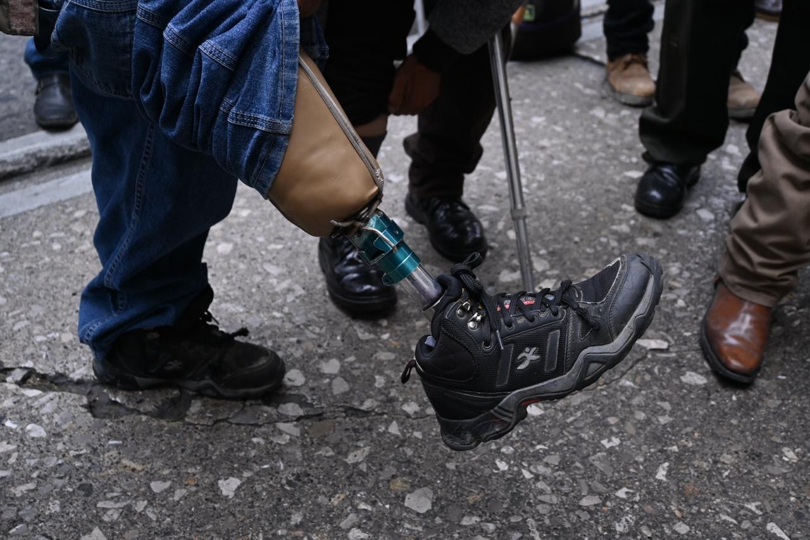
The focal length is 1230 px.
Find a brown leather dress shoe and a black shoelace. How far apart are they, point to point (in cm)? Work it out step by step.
Brown leather dress shoe: at (735, 335), depth ≈ 163.5 cm
Black shoelace: at (515, 300), depth ≈ 136.3 cm
Gap in the image plane ≈ 32.1 cm
Depth gap = 163.5 - 136.3 = 27.2 cm
Straight-line distance = √(gap in the image plane² + depth gap²) = √(32.1² + 27.2²) = 42.1 cm
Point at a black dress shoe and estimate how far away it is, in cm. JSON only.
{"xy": [448, 225], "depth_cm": 189.6}
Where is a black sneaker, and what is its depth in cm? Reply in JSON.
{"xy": [526, 344], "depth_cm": 132.8}
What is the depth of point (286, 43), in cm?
118.5
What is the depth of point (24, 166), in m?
2.177
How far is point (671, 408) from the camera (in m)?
1.584
